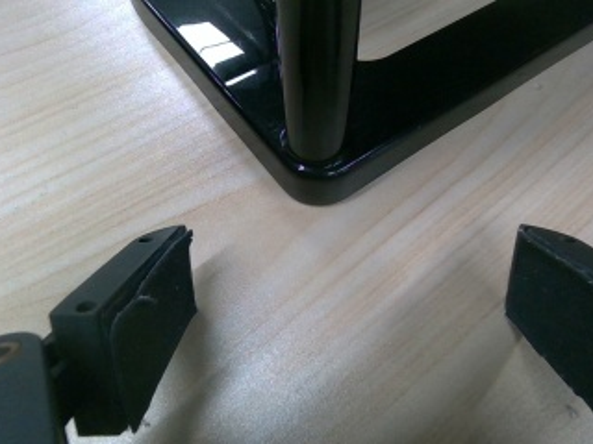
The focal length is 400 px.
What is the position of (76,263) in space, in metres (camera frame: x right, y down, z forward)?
(-0.059, 0.011, 0.110)

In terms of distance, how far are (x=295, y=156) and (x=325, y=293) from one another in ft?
0.121

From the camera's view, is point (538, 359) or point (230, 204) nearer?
point (538, 359)

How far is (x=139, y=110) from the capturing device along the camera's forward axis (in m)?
0.136

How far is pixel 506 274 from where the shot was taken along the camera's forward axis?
4.12 inches

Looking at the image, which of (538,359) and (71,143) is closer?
(538,359)

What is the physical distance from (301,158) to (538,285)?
6.2cm

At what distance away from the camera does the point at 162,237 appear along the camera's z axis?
0.276ft

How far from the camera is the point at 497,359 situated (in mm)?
94

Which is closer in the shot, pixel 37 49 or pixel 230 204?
pixel 230 204

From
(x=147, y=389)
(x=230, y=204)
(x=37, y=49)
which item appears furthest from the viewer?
(x=37, y=49)

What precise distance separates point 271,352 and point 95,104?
102mm

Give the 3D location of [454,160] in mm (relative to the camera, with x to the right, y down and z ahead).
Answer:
(49, -19, 123)

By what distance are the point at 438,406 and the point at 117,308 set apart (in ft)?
0.236

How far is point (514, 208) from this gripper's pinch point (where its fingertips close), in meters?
0.051

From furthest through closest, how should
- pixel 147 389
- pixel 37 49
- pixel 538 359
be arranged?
pixel 37 49 → pixel 538 359 → pixel 147 389

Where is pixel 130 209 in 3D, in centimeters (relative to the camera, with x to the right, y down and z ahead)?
(-4.8, -0.3, 11.7)

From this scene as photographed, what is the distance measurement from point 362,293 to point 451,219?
0.113 ft

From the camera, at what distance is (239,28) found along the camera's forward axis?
135mm

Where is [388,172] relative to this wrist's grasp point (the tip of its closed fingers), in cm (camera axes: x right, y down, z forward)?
(1.4, -2.2, 0.8)

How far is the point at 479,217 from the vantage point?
11.3 centimetres

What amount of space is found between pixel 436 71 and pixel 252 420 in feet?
0.364

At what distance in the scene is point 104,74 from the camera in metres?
0.144

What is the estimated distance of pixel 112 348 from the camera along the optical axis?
61mm

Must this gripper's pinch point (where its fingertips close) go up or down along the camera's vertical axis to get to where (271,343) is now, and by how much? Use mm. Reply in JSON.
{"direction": "down", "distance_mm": 22}

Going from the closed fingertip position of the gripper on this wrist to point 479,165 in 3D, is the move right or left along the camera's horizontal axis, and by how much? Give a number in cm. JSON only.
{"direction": "right", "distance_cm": 4.2}

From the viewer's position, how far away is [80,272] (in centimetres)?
10.8
